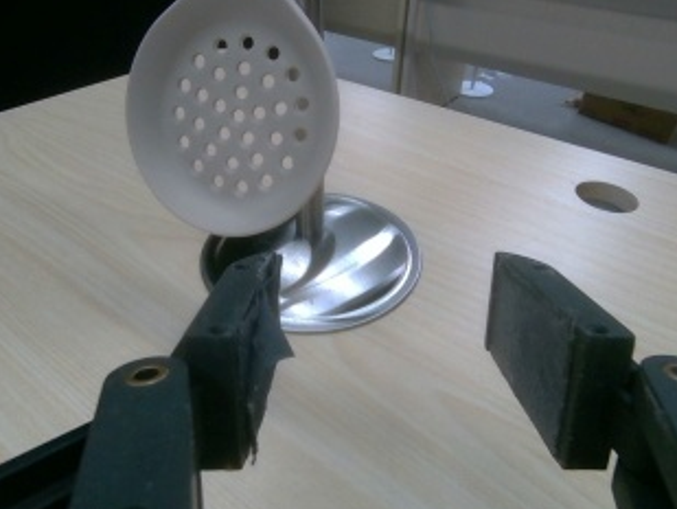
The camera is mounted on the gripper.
Weighing the point at x=112, y=389 against the point at x=290, y=222 for camera distance, the nearer is the point at x=112, y=389.
The depth of the point at x=459, y=404 is 24 centimeters.
The point at x=599, y=20 appears at a camera distance of 127 centimeters.
Along the camera's viewing axis, the point at x=426, y=174 is 41 centimeters out.
The range from the camera to the point at x=257, y=277 is 9 centimeters.
